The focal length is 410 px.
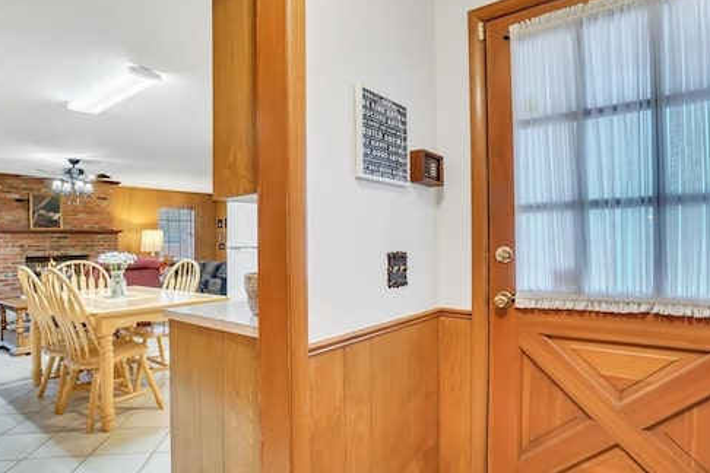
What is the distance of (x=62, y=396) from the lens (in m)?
2.80

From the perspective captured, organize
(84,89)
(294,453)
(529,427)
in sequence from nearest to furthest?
(294,453) < (529,427) < (84,89)

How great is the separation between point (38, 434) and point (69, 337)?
603 millimetres

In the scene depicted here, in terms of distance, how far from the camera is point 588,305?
4.92ft

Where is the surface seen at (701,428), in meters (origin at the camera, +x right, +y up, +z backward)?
(1.15, -0.64, -1.31)

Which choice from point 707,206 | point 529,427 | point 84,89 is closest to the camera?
point 707,206

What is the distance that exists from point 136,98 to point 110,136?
1584 mm

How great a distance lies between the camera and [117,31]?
2.51 metres

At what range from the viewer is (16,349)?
14.1 feet

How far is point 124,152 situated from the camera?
18.9ft

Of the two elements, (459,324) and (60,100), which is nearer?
(459,324)

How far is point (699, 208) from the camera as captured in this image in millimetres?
1322

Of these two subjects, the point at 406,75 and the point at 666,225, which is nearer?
the point at 666,225

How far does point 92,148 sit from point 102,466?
4.63 m

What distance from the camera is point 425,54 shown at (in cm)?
180

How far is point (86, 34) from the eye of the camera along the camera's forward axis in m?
2.54

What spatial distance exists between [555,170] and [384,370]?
1.00 m

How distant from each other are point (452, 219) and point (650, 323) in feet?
2.66

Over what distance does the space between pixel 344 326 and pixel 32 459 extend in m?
2.19

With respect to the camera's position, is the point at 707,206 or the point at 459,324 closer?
the point at 707,206

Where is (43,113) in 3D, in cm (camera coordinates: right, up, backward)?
(-299, 117, -398)

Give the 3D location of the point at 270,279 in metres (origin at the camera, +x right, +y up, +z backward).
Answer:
(-0.24, -0.13, -1.16)

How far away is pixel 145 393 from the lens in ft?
10.2
